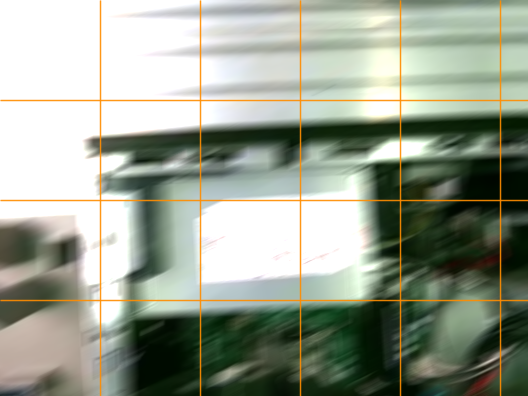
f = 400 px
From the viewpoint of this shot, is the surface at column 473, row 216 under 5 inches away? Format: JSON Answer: {"estimate": false}
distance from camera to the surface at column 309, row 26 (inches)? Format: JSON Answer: {"estimate_in": 15.2}
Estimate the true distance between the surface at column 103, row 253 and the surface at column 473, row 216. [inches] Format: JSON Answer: {"estimate_in": 10.8}
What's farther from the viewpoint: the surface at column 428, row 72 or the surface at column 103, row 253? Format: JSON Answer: {"estimate": "surface at column 428, row 72"}
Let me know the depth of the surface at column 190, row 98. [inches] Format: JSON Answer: {"estimate_in": 14.9}
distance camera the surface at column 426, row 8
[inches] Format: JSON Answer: {"estimate_in": 15.5}
